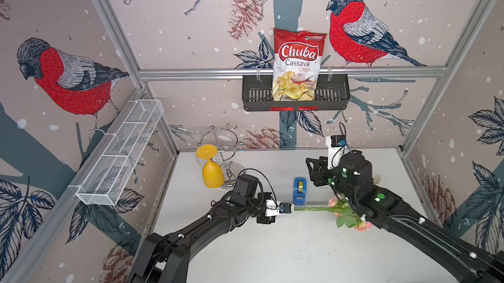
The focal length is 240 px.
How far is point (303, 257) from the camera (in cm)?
88.1
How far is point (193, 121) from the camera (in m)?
1.149
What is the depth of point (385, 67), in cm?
95.7
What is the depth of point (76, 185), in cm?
64.0
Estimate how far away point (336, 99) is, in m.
0.949
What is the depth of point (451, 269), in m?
0.451
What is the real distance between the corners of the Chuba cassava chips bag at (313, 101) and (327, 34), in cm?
22.8
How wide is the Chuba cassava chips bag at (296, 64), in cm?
16.9
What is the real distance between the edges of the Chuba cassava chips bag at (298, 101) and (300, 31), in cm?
23.1
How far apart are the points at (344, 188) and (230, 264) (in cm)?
52.8
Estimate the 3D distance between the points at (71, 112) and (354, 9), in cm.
92.8
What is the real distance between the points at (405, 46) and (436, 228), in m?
0.729
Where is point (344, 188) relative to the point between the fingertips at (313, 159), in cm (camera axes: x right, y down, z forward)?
5.6, 7.8, -15.4
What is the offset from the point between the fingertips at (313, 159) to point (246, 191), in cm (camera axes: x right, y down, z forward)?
-20.0, 9.3, -6.4
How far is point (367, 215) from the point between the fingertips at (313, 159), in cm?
26.9
